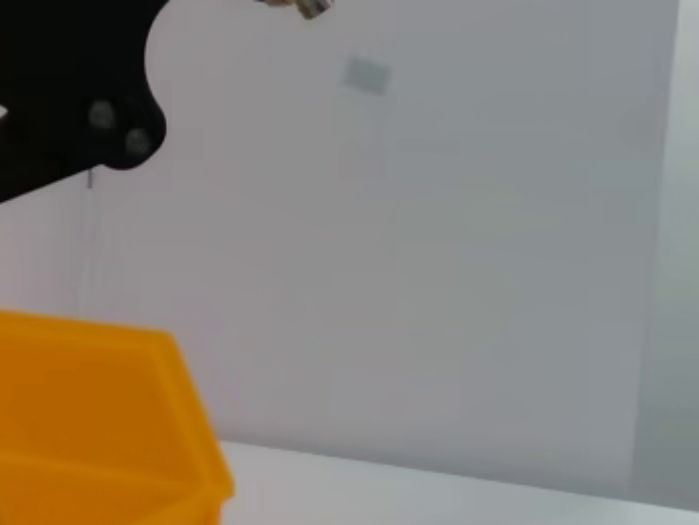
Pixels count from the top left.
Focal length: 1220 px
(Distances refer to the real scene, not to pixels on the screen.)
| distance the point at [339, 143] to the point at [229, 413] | 202 millimeters. |
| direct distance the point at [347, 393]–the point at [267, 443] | 66 millimeters. |
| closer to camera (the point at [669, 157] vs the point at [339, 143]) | The point at [339, 143]. |
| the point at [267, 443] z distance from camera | 843 millimeters. |
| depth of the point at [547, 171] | 793 millimeters. |
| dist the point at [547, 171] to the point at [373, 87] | 131 millimeters. |
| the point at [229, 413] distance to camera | 854 millimeters. |
